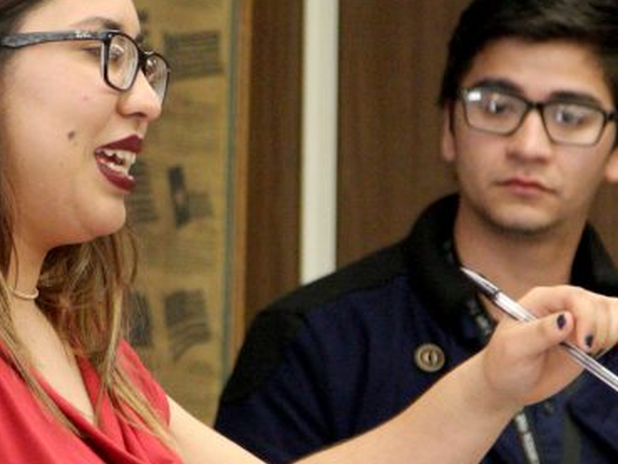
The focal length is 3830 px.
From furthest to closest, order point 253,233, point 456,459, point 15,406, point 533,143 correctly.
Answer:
point 253,233 → point 533,143 → point 456,459 → point 15,406

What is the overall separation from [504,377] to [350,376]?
157cm

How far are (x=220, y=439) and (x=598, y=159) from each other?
5.66 ft

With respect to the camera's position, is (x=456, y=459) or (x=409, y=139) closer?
(x=456, y=459)

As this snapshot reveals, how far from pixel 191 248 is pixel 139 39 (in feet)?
10.3

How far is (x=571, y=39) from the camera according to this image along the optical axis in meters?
5.30

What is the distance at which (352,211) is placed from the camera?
22.4 feet

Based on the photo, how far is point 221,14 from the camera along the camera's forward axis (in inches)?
254

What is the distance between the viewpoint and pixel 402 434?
11.7 ft

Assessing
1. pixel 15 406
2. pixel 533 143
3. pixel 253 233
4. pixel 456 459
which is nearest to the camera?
pixel 15 406

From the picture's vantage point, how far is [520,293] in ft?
17.0

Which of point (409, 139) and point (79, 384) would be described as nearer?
point (79, 384)

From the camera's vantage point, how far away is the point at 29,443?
9.53ft

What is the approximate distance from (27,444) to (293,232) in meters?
3.86

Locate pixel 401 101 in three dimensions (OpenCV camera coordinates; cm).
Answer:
(16, -23, 675)

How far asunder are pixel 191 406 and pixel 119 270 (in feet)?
9.52

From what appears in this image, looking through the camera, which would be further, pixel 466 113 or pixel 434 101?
pixel 434 101

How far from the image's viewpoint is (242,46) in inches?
255

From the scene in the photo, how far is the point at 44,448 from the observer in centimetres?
291

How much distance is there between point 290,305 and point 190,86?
1.34m

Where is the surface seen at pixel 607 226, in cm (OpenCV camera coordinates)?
(49, -1, 630)

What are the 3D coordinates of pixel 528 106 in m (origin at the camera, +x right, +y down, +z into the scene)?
(0.30, -0.17, 5.22)

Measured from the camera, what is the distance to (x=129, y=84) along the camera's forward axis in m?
3.12
